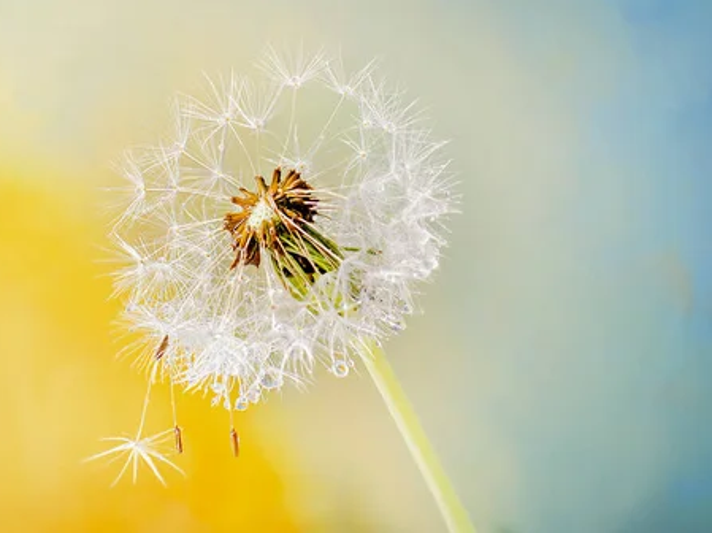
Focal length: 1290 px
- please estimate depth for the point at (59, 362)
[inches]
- Roughly 6.8 inches.
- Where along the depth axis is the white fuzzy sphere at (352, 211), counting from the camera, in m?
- Roughly 0.152 meters.
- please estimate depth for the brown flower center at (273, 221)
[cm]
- Roughly 14.8 centimeters.
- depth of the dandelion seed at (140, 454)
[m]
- Roughly 0.171 meters.
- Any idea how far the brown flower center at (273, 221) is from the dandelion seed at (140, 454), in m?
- Roughly 0.043 meters.
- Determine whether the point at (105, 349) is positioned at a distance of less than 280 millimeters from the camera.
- Yes.
